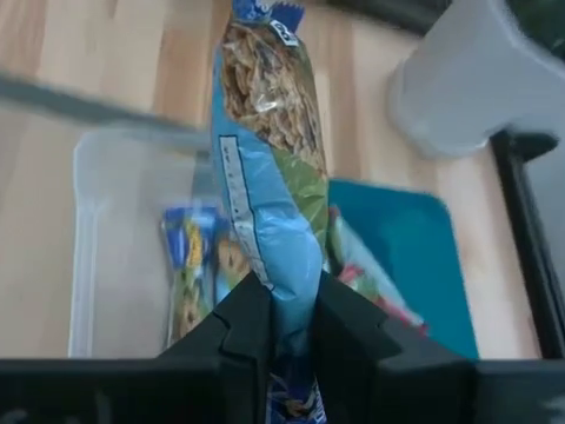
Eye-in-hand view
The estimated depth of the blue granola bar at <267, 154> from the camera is 8.8 cm.
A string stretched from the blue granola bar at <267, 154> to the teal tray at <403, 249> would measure 29.1 cm.
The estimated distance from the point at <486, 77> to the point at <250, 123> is 33.1 cm.
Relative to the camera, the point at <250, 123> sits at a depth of 8.8 cm.
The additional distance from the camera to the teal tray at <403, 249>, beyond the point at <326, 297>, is 26.8 cm.
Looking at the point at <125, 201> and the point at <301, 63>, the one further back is the point at <125, 201>.
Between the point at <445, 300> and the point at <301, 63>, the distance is 27.1 cm.
